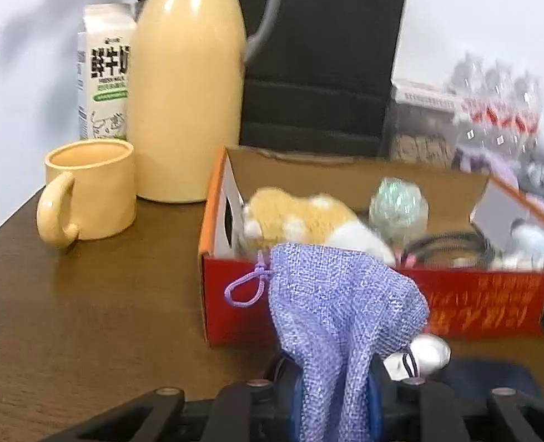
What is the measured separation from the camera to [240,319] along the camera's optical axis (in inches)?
10.08

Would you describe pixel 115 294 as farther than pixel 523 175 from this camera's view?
No

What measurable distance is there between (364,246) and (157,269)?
0.176 metres

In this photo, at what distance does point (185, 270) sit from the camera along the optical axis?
0.350 metres

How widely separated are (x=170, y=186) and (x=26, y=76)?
474mm

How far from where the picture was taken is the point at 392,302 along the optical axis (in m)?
0.147

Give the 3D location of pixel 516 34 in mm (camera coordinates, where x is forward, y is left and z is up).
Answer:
(607, -427, 356)

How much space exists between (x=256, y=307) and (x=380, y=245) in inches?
4.86

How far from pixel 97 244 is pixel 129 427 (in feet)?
1.088

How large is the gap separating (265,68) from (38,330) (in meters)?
0.447

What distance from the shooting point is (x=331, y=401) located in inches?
4.64

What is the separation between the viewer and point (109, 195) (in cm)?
37.7

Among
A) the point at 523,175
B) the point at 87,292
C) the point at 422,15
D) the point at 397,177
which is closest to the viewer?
the point at 87,292

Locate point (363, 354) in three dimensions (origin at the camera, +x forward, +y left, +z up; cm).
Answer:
(12.5, -2.9, -4.3)

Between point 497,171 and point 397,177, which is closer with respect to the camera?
point 397,177

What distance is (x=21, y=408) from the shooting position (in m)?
0.201

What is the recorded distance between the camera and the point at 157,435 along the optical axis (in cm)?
7.3

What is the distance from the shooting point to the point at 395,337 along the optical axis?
140 millimetres

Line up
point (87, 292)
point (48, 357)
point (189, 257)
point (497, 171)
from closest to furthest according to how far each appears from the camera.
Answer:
point (48, 357)
point (87, 292)
point (189, 257)
point (497, 171)

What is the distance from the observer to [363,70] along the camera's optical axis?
0.549m

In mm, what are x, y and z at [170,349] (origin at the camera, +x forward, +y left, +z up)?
(263, 70, -84)

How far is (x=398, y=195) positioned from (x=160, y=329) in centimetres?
26.2
